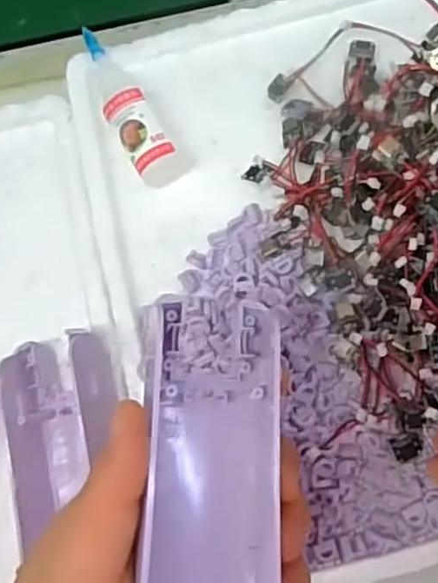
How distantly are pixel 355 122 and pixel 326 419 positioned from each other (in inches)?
5.35

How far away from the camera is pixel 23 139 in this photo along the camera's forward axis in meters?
0.355

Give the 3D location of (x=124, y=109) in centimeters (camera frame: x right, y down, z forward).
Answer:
(-4.3, -8.7, 31.9)

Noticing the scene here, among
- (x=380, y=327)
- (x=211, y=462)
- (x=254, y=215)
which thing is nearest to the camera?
(x=211, y=462)

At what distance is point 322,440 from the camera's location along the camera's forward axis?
295 mm

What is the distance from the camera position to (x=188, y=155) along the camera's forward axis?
0.335 meters

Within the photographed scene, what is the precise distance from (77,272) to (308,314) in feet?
0.374

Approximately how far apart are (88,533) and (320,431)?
0.390 feet

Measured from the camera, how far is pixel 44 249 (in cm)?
34.4

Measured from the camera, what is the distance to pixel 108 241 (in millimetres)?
331

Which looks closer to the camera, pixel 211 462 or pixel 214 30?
pixel 211 462

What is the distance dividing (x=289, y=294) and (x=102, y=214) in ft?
0.326

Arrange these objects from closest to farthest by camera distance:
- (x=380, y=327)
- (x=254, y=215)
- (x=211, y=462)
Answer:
(x=211, y=462) → (x=380, y=327) → (x=254, y=215)

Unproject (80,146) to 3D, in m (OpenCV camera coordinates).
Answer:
(-0.067, -0.072, 0.338)

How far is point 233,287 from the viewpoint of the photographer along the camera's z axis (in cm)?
31.3

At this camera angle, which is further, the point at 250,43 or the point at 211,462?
the point at 250,43

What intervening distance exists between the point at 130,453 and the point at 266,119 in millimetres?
185

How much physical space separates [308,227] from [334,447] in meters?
0.100

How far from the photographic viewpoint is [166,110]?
0.338m

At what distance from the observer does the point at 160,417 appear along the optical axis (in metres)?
0.223

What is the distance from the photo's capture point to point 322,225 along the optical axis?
1.024 ft

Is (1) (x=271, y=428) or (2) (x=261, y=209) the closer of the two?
(1) (x=271, y=428)

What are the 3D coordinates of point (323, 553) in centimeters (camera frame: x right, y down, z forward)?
(4.6, 11.2, 29.5)
